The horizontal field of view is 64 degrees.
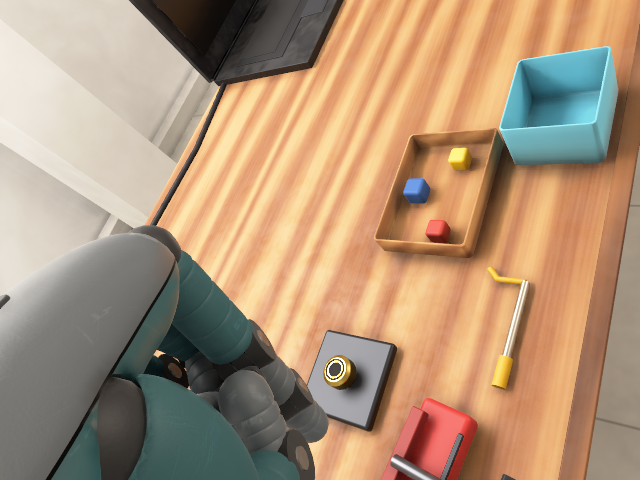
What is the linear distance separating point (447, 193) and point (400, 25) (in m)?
0.520

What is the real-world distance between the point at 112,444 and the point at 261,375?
0.071 meters

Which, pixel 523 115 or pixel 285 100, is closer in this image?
pixel 523 115

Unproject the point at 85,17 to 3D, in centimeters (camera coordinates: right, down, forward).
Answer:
(-123.2, -116.8, 269.5)

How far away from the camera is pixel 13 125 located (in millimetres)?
2016

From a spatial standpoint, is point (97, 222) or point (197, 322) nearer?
point (197, 322)

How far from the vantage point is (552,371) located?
0.639 m

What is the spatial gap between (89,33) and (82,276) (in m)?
3.066

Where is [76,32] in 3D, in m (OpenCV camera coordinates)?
(-1.264, -1.077, 2.664)

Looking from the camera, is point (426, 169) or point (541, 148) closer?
point (541, 148)

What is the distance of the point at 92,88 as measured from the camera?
2.746m

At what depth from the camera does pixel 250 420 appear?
14.2 cm

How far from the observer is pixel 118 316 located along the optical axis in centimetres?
10.1

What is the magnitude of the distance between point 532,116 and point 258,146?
0.637 m

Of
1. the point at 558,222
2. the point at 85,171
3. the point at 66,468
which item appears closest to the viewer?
the point at 66,468

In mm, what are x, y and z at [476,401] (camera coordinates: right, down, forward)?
(205, 211, 671)

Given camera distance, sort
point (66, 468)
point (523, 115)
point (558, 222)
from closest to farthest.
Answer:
point (66, 468) < point (558, 222) < point (523, 115)

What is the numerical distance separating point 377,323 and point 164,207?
0.743 metres

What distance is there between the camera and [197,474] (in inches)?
3.66

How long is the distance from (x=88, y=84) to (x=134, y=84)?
274 millimetres

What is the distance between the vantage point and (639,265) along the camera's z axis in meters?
1.351

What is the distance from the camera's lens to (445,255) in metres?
0.799

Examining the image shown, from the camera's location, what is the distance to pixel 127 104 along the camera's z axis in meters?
2.908
